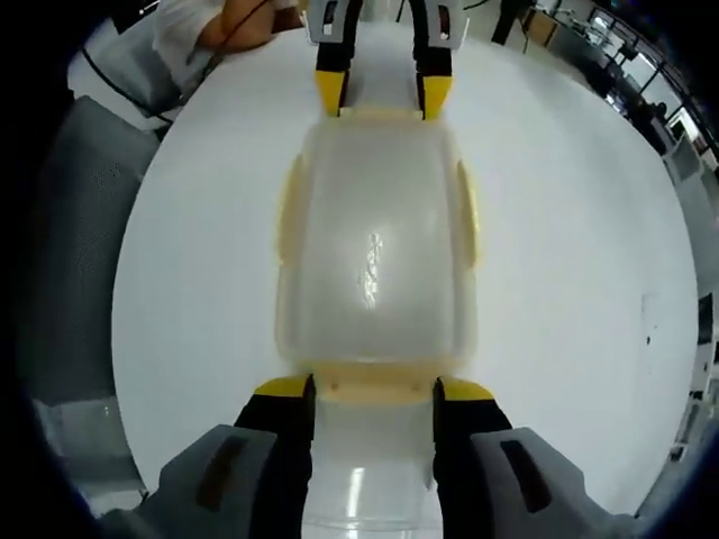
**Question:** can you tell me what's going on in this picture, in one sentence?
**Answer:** a fisheye view of a white table with a pale, see-through plastic container in the middle, yellow-tipped black and grey gripper fingers at the top and bottom, and part of a person's arm at the top left.

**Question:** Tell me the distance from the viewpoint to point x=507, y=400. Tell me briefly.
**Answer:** 11.7 cm, roughly.

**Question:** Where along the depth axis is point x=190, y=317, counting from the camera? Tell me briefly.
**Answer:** Around 13.0 cm.

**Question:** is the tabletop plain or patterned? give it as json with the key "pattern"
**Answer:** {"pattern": "plain"}

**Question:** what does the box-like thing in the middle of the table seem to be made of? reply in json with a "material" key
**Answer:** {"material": "plastic"}

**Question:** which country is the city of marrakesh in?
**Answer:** morocco

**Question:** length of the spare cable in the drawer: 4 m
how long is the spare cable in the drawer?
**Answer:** 4 m

